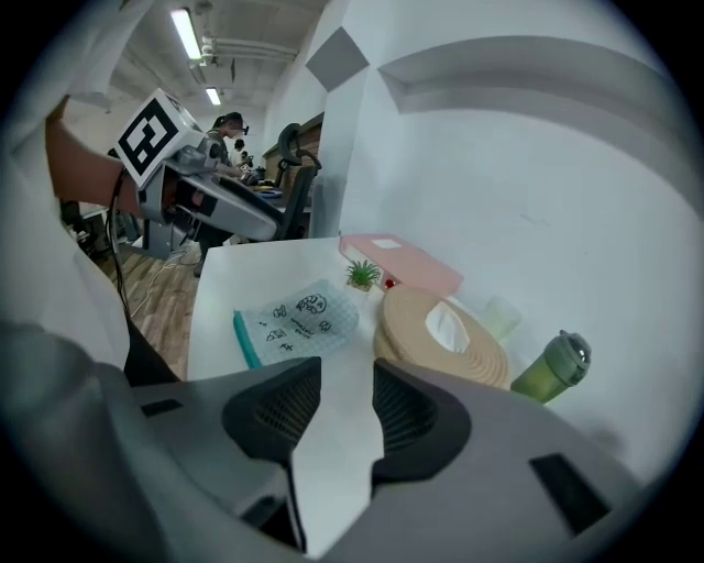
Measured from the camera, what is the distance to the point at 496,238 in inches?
15.15

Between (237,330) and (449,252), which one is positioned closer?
(237,330)

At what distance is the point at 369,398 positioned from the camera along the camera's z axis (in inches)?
7.53

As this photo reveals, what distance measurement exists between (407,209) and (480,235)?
311 mm

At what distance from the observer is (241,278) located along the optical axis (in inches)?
13.45

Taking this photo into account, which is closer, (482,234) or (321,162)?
(482,234)

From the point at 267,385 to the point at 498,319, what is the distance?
0.41 meters

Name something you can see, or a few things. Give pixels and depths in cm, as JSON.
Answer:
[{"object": "pouch", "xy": [292, 321], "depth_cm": 24.9}]

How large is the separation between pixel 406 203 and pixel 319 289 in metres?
0.57

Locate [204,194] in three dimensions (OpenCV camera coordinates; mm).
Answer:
(-129, -73, 109)

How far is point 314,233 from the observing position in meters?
1.04

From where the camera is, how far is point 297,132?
56.6 centimetres

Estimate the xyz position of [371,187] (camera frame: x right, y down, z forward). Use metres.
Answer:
(0.096, -0.410, 0.708)

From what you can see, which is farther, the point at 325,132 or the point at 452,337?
the point at 325,132

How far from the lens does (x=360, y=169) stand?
2.098 ft

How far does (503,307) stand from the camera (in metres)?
0.28

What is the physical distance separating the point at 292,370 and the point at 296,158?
0.75m

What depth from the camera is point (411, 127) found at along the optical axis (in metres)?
0.52
